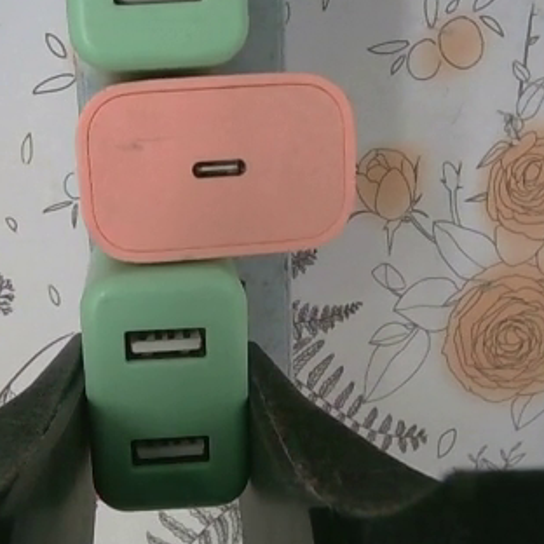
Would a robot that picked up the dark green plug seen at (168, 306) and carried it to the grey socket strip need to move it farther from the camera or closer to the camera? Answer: farther
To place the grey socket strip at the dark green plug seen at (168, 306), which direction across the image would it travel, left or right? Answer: left
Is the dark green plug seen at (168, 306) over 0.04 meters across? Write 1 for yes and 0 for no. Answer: 0
